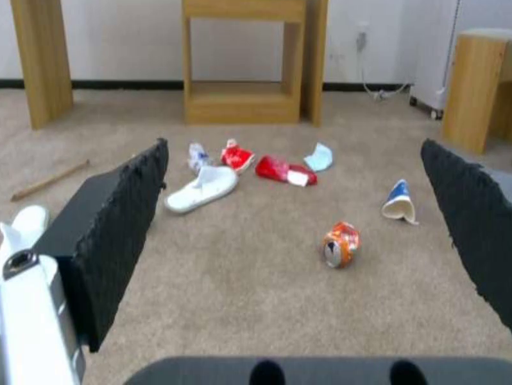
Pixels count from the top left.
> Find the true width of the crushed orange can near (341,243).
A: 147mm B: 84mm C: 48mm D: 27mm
B: 84mm
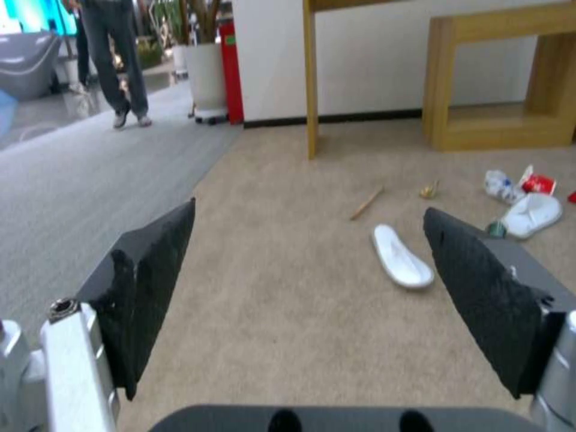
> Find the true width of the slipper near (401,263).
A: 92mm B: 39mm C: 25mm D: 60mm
A: 92mm
